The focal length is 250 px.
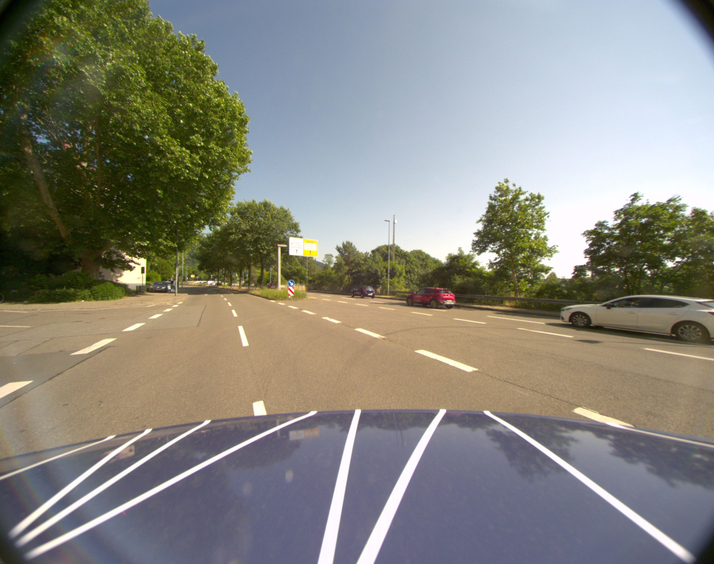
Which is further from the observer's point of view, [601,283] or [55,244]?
[55,244]

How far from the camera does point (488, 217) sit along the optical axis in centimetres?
2104

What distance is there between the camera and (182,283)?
146 feet

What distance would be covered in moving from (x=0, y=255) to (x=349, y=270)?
3790 centimetres

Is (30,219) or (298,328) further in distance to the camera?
(30,219)

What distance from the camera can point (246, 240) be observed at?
3313 cm

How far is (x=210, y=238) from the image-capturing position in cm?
5272

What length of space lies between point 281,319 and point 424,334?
246 inches

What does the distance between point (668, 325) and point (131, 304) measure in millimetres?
26937

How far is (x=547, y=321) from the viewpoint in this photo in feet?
42.9

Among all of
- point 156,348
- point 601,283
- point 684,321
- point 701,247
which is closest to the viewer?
point 156,348

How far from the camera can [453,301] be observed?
643 inches

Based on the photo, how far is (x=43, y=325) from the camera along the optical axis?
30.4ft

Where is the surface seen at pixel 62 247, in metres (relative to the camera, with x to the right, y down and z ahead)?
(-20.53, -2.55, 17.37)

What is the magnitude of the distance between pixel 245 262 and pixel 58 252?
21.8 meters

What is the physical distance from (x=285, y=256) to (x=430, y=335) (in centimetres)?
3204

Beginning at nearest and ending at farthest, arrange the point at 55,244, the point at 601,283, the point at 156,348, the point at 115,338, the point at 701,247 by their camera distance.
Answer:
the point at 156,348 < the point at 115,338 < the point at 701,247 < the point at 601,283 < the point at 55,244

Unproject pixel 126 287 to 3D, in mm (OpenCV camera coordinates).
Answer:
(-20283, 277, 21935)

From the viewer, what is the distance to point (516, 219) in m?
19.4

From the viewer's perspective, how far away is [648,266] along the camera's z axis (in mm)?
13701

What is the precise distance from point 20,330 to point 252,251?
78.0ft

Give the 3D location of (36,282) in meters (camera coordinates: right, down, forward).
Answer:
(-21.65, -0.14, 16.87)

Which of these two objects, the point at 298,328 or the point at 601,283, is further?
the point at 601,283
